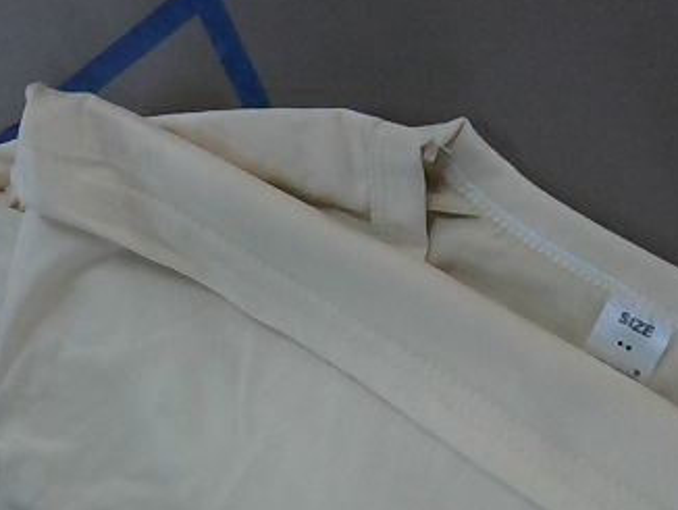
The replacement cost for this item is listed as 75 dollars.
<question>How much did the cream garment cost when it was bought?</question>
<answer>I can't tell what it cost from the photo.</answer>
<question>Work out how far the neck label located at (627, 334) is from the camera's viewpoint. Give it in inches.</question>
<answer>Around 10.8in.</answer>
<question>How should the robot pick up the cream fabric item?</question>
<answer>Pinch a raised fold gently and lift slowly so the cloth doesn't stretch or snag.</answer>
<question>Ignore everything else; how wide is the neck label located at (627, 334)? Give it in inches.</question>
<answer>Around 0.8in.</answer>
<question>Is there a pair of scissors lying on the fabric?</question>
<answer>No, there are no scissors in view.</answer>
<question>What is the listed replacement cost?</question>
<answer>75 dollars</answer>
